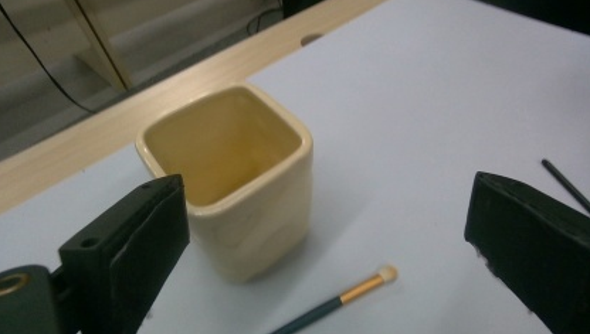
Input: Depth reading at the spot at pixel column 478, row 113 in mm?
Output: 339
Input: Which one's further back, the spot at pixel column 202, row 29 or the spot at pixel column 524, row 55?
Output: spot at pixel column 202, row 29
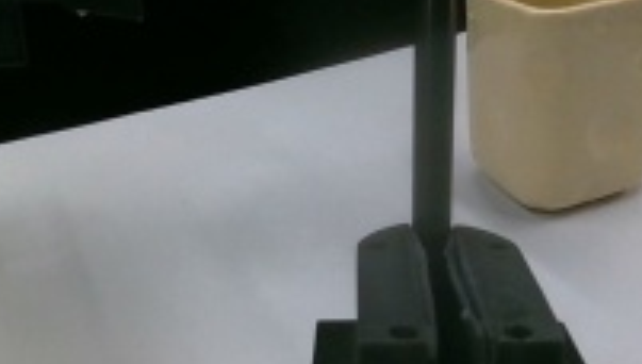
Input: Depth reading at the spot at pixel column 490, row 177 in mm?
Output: 394
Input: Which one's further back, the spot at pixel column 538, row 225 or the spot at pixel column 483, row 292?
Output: spot at pixel column 538, row 225
